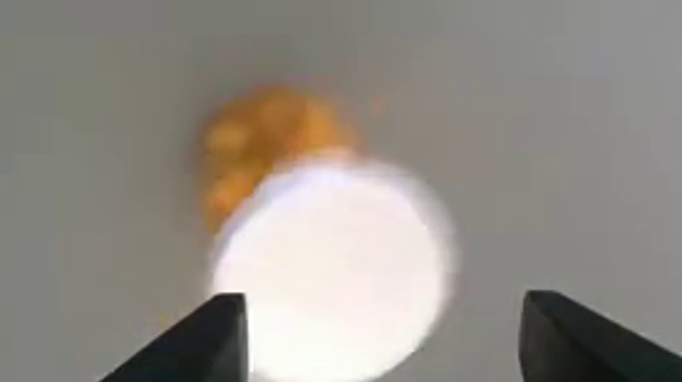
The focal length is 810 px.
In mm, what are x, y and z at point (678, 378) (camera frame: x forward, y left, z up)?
(81, -34, -19)

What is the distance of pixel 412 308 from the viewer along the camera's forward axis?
13.9 centimetres

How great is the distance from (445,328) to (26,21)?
13.2 cm

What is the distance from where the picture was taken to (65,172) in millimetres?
182

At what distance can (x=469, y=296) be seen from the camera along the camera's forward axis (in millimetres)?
220

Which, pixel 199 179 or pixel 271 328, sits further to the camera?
pixel 199 179

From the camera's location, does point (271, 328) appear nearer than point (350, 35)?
Yes

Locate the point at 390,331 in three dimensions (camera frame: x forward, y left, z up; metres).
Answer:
(0.138, -0.008, -0.024)

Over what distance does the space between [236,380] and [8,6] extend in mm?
115

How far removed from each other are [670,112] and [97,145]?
14.6 cm

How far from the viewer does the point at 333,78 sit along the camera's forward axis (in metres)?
0.189

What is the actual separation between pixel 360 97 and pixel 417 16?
2.3cm

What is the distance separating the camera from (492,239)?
0.706ft

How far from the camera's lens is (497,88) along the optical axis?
7.87 inches

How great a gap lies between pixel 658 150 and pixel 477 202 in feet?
0.170

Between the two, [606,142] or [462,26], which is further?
[606,142]

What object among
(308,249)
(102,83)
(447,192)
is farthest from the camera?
(447,192)

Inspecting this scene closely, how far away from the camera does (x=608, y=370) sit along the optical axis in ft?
0.278

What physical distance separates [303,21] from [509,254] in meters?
0.085

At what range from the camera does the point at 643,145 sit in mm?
215

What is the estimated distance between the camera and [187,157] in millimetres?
188

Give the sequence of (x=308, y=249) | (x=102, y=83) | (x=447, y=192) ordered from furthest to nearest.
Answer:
(x=447, y=192)
(x=102, y=83)
(x=308, y=249)

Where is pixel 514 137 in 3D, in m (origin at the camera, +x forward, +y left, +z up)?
(0.206, -0.044, 0.013)
